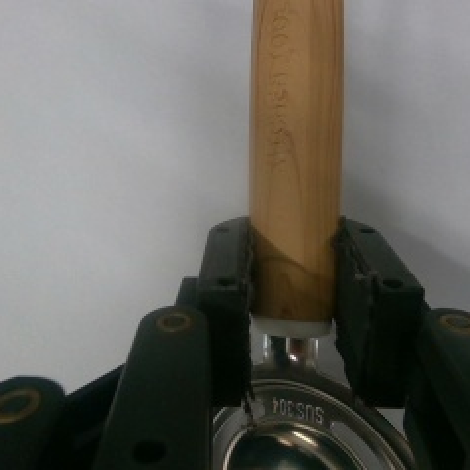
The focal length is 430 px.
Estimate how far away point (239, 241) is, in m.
0.092
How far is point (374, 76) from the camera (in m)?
0.149
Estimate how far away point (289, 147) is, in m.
0.094
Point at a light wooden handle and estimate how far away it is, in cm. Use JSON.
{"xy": [297, 34], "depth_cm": 9.4}
